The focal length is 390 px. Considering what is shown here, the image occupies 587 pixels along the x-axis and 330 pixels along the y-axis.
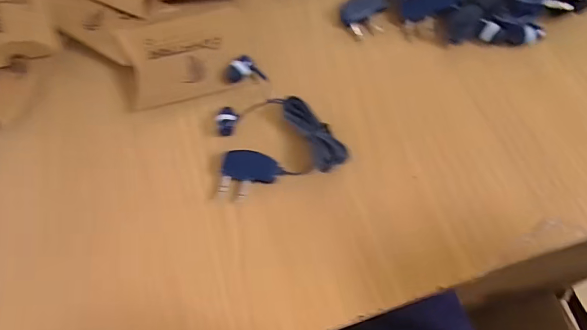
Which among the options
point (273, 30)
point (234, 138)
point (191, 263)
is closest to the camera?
point (191, 263)

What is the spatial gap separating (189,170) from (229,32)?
0.10 m

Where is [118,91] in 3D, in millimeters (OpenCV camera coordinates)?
(-119, -50, 259)

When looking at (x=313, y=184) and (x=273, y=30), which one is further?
(x=273, y=30)

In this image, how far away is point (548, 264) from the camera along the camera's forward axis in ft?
1.94

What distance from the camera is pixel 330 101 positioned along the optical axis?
25.8cm

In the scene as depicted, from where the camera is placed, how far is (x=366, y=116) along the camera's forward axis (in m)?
0.26

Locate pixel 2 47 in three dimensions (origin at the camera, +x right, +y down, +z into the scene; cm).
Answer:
(-19.2, -7.8, 24.8)

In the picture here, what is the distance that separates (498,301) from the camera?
1.688 ft

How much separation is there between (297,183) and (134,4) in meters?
0.17

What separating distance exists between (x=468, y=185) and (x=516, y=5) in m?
0.12

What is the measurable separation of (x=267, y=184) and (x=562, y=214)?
0.17 metres

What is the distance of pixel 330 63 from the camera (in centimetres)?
26.8

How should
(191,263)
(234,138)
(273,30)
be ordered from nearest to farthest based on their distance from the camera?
(191,263) < (234,138) < (273,30)

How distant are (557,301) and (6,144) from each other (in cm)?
55.5

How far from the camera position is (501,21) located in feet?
0.86

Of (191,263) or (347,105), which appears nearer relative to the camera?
(191,263)

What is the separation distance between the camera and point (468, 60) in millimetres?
265

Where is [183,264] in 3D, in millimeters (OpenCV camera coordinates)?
(-64, 58, 224)

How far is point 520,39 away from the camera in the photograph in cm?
26.3

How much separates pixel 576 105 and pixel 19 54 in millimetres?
366

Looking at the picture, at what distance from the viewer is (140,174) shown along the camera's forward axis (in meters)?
0.24

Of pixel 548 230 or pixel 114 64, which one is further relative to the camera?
pixel 114 64
